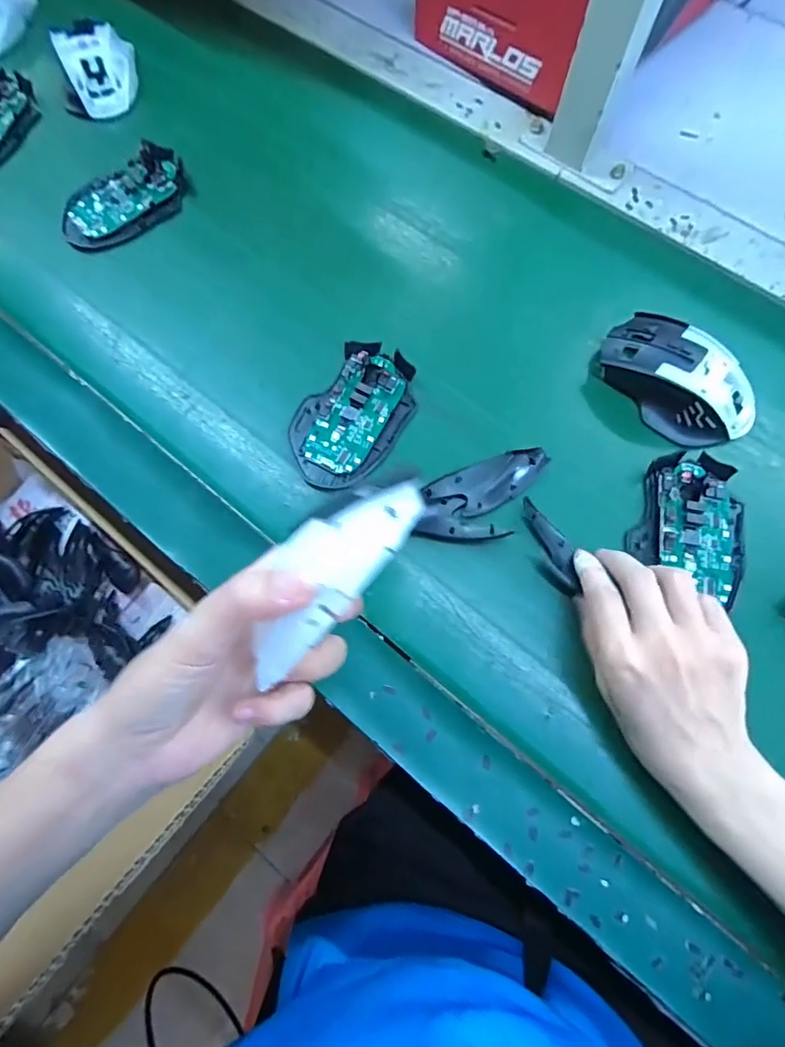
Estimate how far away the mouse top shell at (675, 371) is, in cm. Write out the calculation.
Edges: (622, 322), (739, 439)
Actual size ≈ 11.9 cm
Size in the image = √((739 − 622)² + (439 − 322)²) = 165 px
Focal length ≈ 500 px
Depth = focal length × actual size ÷ size in the image = 500 × 11.9 ÷ 165 = 36.1 cm
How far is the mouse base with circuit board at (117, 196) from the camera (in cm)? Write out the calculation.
Edges: (70, 245), (182, 161)
Actual size ≈ 12.1 cm
Size in the image = √((182 − 70)² + (245 − 161)²) = 140 px
Depth = focal length × actual size ÷ size in the image = 500 × 12.1 ÷ 140 = 43.2 cm
